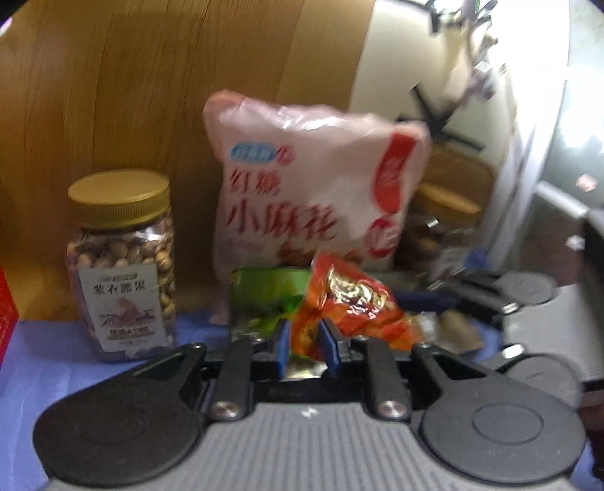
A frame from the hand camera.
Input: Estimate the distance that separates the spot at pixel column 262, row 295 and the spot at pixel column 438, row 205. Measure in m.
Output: about 0.227 m
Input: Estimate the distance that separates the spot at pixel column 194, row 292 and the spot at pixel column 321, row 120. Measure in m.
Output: about 0.222 m
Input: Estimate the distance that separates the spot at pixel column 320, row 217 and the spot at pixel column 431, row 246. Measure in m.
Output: about 0.156 m
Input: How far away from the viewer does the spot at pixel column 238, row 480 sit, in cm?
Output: about 3.7 cm
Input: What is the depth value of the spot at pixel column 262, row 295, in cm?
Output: about 24.6 cm
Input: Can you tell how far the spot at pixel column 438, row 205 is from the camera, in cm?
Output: about 30.8 cm
